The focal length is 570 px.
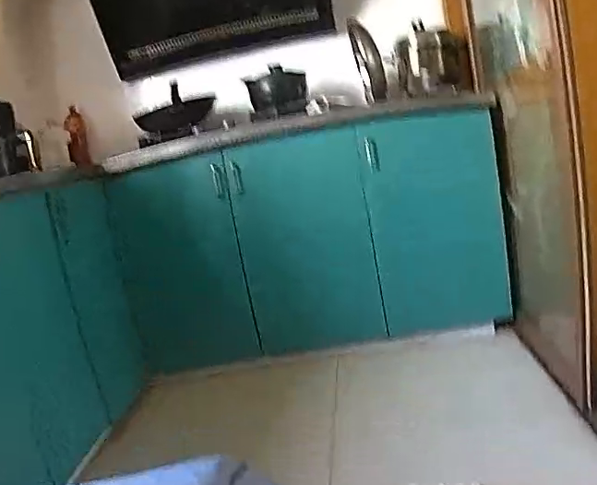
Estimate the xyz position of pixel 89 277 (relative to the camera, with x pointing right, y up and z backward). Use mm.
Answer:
(-637, -79, -1641)

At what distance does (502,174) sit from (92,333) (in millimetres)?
1353

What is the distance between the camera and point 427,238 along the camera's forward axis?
1.777 meters

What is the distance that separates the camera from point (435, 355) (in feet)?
5.615

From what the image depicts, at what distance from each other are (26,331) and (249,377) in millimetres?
789

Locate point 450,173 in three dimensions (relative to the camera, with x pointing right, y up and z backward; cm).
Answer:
(46.8, 22.5, -174.0)

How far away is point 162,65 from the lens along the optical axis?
2.220 meters

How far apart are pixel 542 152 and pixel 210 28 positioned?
4.594 feet

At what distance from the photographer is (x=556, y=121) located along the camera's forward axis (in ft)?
3.902

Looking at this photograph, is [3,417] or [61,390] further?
[61,390]

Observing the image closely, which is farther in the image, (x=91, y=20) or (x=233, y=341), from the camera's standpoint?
(x=91, y=20)

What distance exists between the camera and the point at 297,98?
1988 mm

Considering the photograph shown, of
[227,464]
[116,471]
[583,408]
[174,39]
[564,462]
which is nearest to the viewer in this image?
[227,464]

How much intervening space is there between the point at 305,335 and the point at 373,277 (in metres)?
0.294

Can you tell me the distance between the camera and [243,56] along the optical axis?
2227 millimetres

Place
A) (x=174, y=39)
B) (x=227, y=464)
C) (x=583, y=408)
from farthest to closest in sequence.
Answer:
(x=174, y=39) > (x=583, y=408) > (x=227, y=464)

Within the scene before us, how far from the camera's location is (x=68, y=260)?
153.3 cm

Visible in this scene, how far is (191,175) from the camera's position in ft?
5.935

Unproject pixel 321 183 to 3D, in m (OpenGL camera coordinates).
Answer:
(0.068, 0.184, -1.780)

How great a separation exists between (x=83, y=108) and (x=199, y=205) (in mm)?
939

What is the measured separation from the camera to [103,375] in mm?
1603

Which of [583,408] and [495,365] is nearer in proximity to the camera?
[583,408]

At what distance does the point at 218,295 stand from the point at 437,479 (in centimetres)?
101.1
